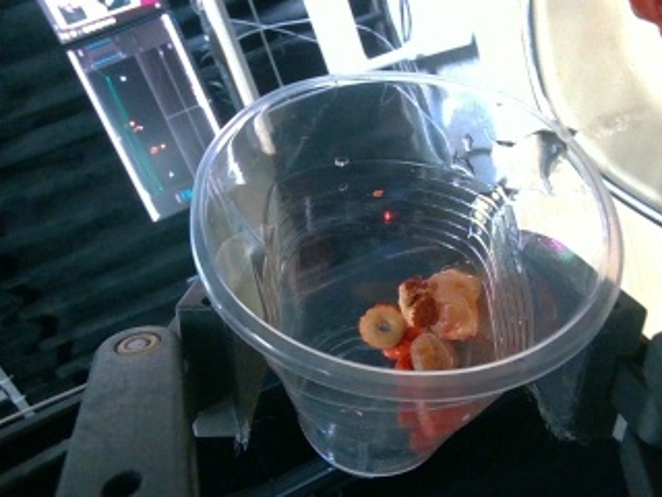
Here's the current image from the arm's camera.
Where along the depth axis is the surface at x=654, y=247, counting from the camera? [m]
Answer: 0.287
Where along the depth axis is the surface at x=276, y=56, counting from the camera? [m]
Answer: 1.880
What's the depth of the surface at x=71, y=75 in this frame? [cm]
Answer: 177.5
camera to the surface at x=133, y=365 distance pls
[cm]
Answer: 6.6
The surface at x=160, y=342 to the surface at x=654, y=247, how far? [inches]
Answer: 12.7
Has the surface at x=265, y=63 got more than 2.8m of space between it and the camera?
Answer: No
